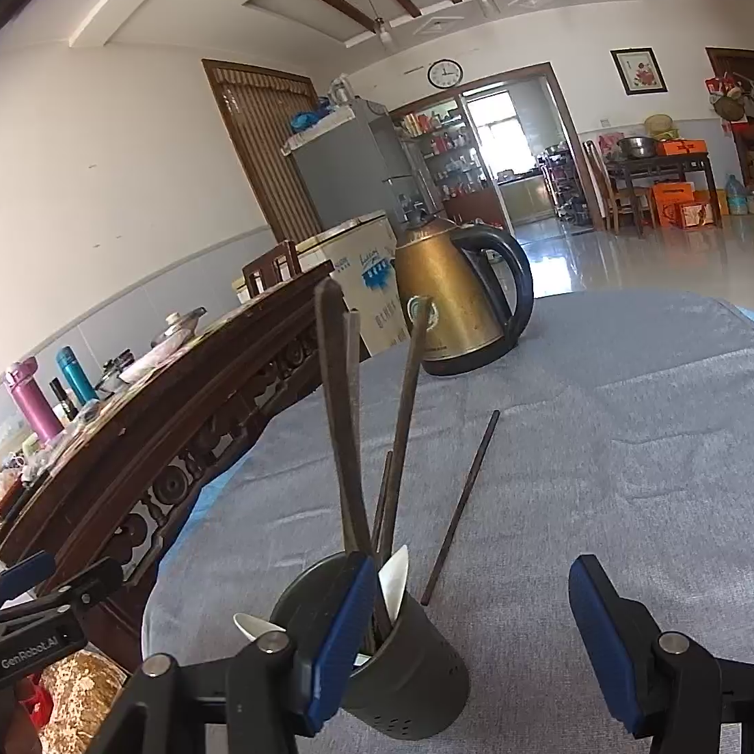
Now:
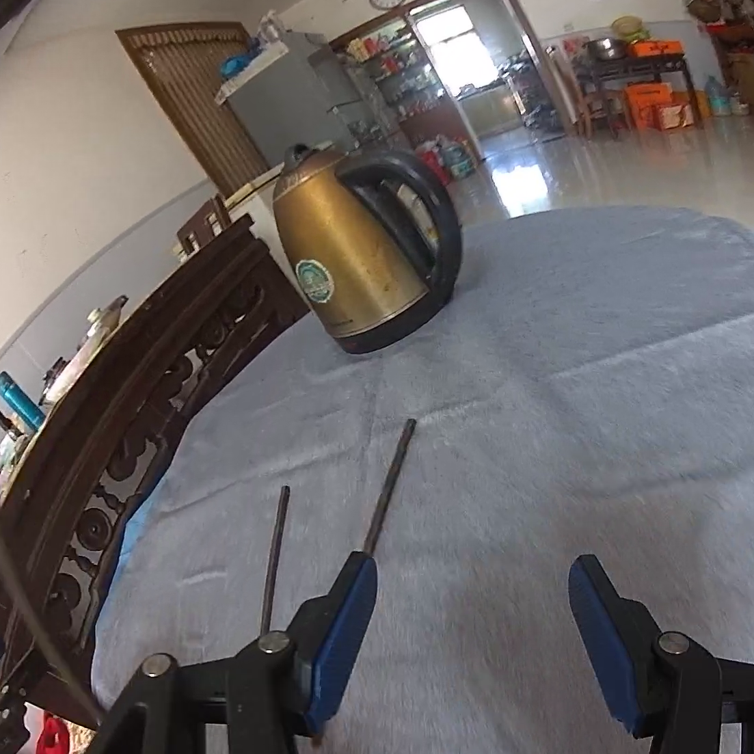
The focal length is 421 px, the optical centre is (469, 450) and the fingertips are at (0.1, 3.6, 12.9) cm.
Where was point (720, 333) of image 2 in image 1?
[706, 364]
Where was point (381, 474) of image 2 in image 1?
[476, 442]
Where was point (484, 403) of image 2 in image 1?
[550, 402]
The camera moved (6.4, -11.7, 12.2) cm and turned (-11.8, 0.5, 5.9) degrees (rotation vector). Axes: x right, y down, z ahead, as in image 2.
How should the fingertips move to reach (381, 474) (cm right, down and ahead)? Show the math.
Match in image 1: (476, 442)
Lens distortion: small
With the camera's turn undone = (476, 442) rotated by (11.8, -0.5, -5.9) degrees = (467, 353)
Disparity in y = 353 - 474 = -121 px
Pixels from centre = 353 - 450 = -97 px
Depth = (focal length * move down - pixels from centre * move ahead) / disparity = (421 * (-11.7) - (-97) * 12.2) / (-121) = (-4925.7 - (-1183.4)) / (-121) = -3742.3 / (-121) = 30.9 cm
Right of the camera = (x - centre x) * depth / focal length = (381 - 469) * 30.9 / 421 = -6.5 cm
Down from the camera = (y - centre y) * depth / focal length = (474 - 450) * 30.9 / 421 = 1.8 cm
From the fingertips = (right, down, depth) - fingertips = (-6.5, 1.8, 30.9) - (0.1, 3.6, 12.9) = (-6.6, -1.8, 18.0) cm
Between the fingers? no
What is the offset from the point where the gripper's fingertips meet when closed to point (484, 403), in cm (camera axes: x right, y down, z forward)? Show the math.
Match in image 1: (550, 402)
Lens distortion: small
With the camera's turn undone = (550, 402) rotated by (11.8, -0.5, -5.9) degrees = (540, 303)
Disparity in y = 303 - 403 = -100 px
Pixels from centre = 303 - 450 = -147 px
Depth = (focal length * move down - pixels from centre * move ahead) / disparity = (421 * (-11.7) - (-147) * 12.2) / (-100) = (-4925.7 - (-1793.4)) / (-100) = -3132.3 / (-100) = 31.3 cm
Right of the camera = (x - centre x) * depth / focal length = (484 - 469) * 31.3 / 421 = 1.1 cm
Down from the camera = (y - centre y) * depth / focal length = (403 - 450) * 31.3 / 421 = -3.5 cm
From the fingertips = (right, down, depth) - fingertips = (1.1, -3.5, 31.3) - (0.1, 3.6, 12.9) = (1.0, -7.1, 18.4) cm
Between the fingers? no
